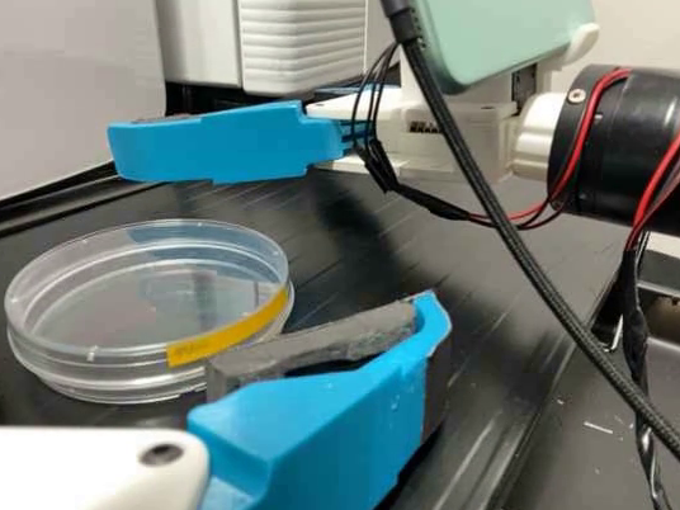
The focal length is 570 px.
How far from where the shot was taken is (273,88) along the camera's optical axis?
0.403 m

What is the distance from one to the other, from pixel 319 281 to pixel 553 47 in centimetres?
13.5

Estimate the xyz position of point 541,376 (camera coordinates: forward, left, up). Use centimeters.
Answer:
(19.3, -6.8, -4.1)

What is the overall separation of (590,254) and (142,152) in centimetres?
22.3

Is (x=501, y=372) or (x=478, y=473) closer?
(x=478, y=473)

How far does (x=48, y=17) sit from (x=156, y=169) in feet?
0.381

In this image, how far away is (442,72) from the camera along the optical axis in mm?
154

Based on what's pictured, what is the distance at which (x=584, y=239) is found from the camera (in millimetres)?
304

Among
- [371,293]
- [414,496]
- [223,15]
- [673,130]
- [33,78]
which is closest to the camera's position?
[414,496]

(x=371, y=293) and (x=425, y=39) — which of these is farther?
(x=371, y=293)

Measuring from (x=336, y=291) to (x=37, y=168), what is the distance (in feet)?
0.627

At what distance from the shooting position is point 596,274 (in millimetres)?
267

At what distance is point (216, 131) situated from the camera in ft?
0.849

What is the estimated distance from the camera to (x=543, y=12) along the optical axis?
0.717 ft

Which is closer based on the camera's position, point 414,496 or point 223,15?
point 414,496

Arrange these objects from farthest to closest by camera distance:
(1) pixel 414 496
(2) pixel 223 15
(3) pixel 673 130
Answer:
1. (2) pixel 223 15
2. (3) pixel 673 130
3. (1) pixel 414 496

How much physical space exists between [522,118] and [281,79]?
0.727 feet

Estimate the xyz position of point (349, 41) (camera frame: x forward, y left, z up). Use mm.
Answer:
(467, -8, 175)

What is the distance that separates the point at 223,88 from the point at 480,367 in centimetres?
30.5

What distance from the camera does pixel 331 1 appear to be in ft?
1.403

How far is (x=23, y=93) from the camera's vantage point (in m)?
0.303

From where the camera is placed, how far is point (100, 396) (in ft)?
0.576

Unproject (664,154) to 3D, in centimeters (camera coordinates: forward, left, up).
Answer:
(18.4, -10.6, 3.3)
